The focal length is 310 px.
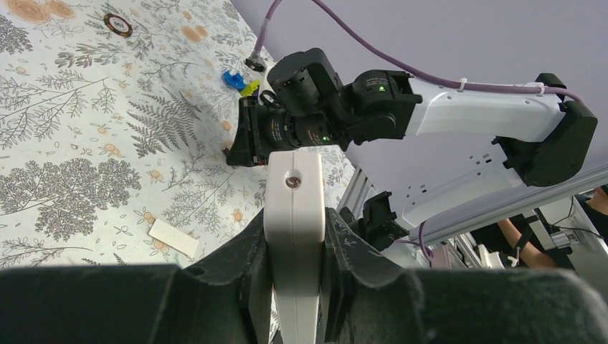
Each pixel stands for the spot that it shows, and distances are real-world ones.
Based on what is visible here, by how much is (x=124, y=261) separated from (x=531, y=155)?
1.675 feet

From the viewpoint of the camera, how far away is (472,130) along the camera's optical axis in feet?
1.262

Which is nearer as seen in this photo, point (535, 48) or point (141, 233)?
point (141, 233)

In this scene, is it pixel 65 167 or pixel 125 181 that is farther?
pixel 125 181

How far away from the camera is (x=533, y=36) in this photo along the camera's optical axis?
2.076 feet

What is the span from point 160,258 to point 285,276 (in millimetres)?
295

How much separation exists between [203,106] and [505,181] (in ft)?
1.610

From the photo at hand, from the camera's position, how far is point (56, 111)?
0.345 metres

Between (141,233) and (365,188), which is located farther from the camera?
(365,188)

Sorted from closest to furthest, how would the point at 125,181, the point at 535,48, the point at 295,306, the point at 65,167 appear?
the point at 295,306 < the point at 65,167 < the point at 125,181 < the point at 535,48

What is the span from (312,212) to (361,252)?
0.020 m

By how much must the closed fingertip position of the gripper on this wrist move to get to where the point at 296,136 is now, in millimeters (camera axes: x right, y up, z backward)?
(-10, 70, -261)

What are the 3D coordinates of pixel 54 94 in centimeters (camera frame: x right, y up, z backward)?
(-29.0, 9.4, -35.2)

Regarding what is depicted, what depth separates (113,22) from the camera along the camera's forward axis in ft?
1.532

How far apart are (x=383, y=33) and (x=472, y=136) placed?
335 mm

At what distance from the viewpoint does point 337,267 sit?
8.2 cm

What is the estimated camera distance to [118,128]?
1.287ft

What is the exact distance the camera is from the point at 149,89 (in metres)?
0.460

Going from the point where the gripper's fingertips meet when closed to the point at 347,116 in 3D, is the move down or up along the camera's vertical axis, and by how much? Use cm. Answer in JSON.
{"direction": "up", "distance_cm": 8.8}

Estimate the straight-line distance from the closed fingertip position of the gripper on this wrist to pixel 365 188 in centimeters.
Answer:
74.0

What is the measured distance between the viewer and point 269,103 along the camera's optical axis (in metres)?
0.443

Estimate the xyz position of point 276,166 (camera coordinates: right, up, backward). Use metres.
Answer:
(-0.010, 0.003, -0.110)

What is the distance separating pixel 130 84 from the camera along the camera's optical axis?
17.23 inches

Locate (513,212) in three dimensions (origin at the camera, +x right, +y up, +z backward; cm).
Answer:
(51.5, -9.2, -75.8)

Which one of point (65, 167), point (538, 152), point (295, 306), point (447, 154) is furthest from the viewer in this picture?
point (447, 154)

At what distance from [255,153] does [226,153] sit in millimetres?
92

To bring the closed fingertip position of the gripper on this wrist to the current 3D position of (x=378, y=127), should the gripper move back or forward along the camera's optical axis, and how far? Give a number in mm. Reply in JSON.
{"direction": "forward", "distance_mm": 213}
